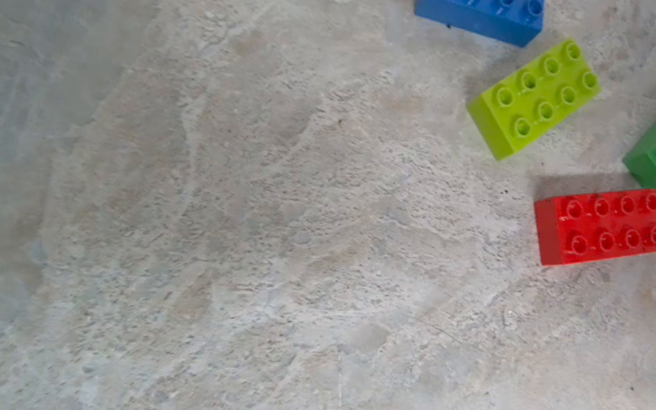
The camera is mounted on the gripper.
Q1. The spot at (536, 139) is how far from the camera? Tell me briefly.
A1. The distance between the lens and the spot at (536, 139) is 0.229 m.

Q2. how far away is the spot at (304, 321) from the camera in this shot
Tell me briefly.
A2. In camera coordinates, the spot at (304, 321) has a depth of 0.205 m.

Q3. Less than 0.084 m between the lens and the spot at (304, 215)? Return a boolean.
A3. false

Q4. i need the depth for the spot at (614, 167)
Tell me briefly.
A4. The distance from the camera to the spot at (614, 167) is 0.232 m.

